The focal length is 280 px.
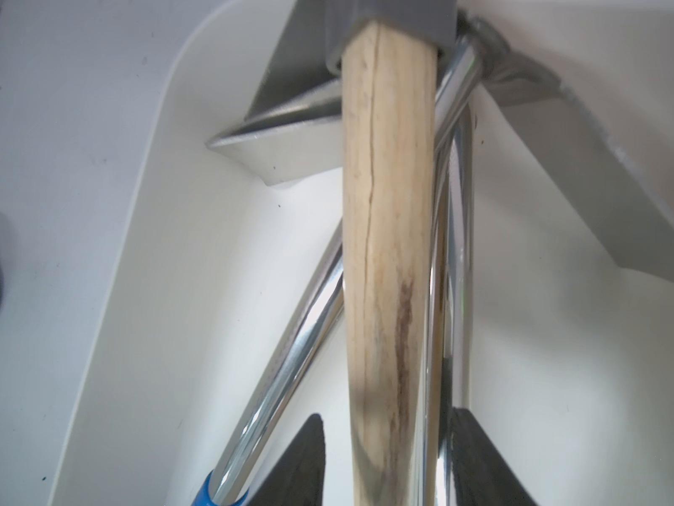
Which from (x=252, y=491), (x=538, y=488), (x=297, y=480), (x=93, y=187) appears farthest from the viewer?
(x=93, y=187)

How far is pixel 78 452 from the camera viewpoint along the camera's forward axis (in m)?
0.152

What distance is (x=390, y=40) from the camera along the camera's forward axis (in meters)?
0.074

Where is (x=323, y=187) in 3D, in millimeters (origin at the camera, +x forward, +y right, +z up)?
(188, -7, 40)

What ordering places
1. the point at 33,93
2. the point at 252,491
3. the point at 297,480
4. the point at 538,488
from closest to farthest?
1. the point at 297,480
2. the point at 538,488
3. the point at 252,491
4. the point at 33,93

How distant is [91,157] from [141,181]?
195mm

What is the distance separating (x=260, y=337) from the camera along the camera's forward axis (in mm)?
198

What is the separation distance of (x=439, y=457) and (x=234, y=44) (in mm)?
210

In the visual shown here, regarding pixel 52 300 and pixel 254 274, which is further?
pixel 52 300

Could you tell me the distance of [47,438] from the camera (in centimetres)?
26.8

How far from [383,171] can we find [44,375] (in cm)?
36.3

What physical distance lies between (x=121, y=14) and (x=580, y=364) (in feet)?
1.463

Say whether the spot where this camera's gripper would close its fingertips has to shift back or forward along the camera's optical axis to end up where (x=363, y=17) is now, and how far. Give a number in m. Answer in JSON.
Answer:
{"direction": "back", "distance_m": 0.020}

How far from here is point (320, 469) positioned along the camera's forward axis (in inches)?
3.53

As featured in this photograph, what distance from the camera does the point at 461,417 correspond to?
0.242 feet

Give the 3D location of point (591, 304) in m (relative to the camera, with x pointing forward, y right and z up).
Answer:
(0.133, 0.130, -0.025)

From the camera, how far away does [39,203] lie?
0.303m

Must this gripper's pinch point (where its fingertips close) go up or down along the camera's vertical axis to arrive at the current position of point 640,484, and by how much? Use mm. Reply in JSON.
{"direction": "down", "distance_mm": 52}

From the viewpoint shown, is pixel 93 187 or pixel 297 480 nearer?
pixel 297 480

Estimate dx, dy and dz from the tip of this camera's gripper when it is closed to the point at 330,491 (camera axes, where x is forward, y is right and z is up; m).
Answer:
(0.081, -0.013, -0.086)

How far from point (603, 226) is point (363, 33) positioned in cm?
13.8

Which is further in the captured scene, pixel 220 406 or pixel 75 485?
pixel 220 406

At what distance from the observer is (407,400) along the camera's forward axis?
0.279ft

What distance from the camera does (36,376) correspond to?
0.281 m

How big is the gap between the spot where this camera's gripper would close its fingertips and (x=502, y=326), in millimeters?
101

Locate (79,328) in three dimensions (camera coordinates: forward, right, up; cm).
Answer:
(26.8, -22.5, -6.2)
